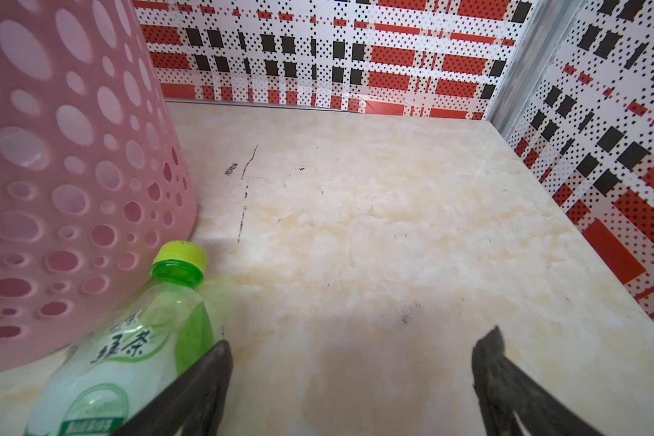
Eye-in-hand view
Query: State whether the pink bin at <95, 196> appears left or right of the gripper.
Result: left
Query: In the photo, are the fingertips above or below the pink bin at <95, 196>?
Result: below
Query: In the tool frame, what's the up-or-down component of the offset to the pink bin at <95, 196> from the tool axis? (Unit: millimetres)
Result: up: 41 millimetres
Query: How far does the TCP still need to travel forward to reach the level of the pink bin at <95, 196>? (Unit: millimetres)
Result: around 51 millimetres
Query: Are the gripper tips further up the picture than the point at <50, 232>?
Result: no
